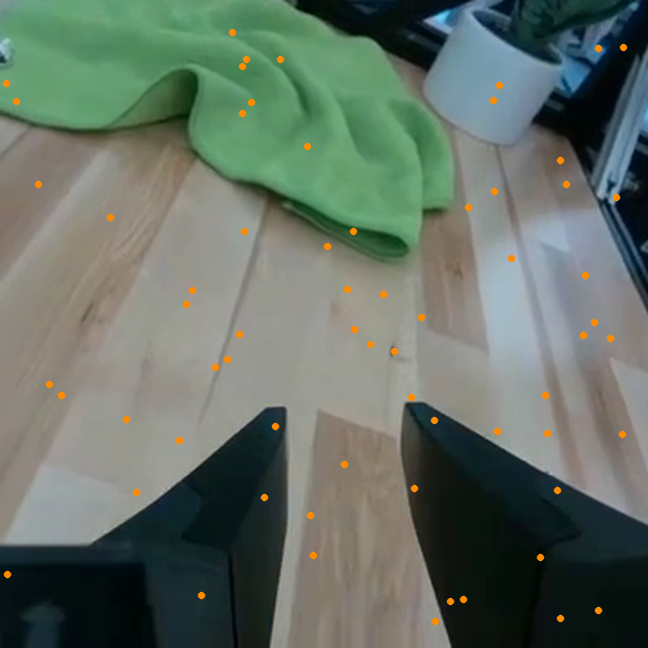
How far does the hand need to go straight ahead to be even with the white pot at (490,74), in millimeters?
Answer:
406 millimetres
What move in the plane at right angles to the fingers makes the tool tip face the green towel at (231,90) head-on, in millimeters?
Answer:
Left by 43 millimetres / up by 70 millimetres
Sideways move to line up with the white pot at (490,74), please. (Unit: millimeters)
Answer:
Right by 149 millimetres
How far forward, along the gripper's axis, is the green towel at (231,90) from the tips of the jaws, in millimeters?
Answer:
262 millimetres
